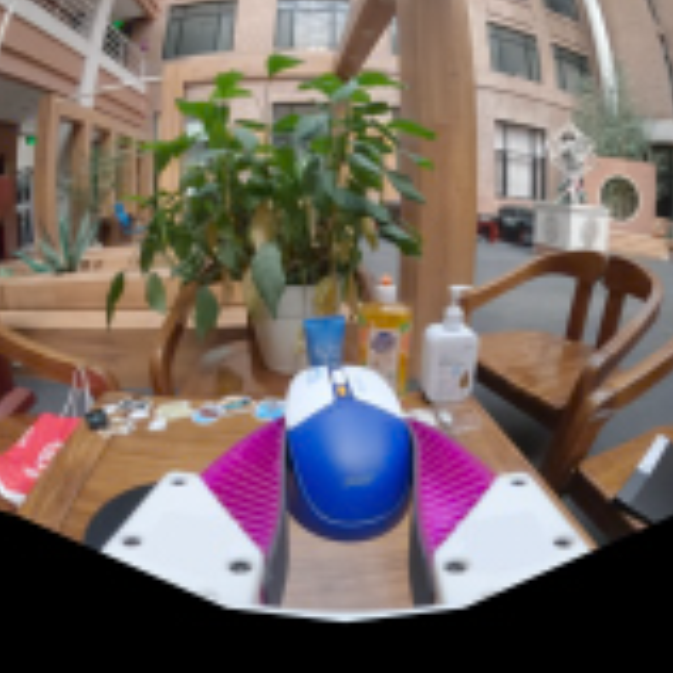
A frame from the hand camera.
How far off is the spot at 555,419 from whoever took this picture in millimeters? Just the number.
818

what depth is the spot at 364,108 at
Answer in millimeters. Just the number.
821

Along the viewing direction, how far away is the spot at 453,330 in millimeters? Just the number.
571

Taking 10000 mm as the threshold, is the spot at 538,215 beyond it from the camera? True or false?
False

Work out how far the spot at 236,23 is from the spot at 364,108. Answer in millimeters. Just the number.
6329

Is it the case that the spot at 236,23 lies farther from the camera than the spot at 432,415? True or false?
True

